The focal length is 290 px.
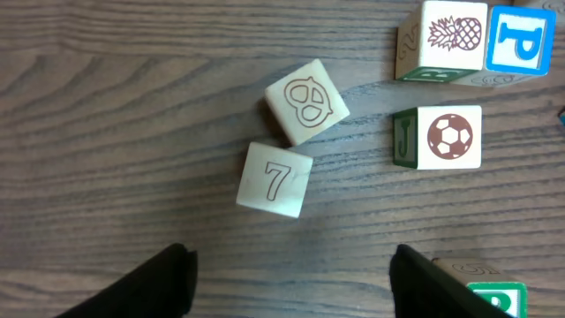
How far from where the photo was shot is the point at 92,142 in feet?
0.524

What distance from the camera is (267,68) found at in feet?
0.522

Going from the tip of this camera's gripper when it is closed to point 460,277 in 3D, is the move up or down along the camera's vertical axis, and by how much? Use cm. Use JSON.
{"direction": "down", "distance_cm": 2.5}

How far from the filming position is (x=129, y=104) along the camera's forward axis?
159mm

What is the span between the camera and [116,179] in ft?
0.527

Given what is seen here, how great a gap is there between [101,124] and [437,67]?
0.177 metres

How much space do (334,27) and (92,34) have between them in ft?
0.440

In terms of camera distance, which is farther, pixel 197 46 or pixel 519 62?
pixel 197 46

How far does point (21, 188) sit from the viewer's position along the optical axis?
160 mm

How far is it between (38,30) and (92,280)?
0.469 ft

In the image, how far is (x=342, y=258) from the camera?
0.165 m

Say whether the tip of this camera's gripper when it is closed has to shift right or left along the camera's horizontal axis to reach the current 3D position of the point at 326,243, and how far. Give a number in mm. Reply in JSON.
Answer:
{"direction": "right", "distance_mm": 26}

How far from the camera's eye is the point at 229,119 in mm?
160

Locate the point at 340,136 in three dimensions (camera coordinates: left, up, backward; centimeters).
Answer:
(-3.2, 1.3, -16.1)

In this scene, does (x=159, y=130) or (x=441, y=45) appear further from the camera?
(x=159, y=130)

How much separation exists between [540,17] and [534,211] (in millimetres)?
105

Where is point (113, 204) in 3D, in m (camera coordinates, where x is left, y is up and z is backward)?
(0.096, -0.025, -0.161)

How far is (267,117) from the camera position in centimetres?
16.0

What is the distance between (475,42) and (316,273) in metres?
0.142

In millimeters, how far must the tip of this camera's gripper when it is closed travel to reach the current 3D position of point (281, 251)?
71

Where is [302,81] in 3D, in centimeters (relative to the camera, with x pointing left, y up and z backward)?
(-0.9, 3.5, -13.0)

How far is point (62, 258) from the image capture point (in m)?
0.162

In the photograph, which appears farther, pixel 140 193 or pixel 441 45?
pixel 140 193

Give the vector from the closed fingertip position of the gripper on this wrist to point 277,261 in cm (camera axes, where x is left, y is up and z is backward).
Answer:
(0.2, -2.4, -6.9)

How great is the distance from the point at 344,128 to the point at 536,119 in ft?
0.362
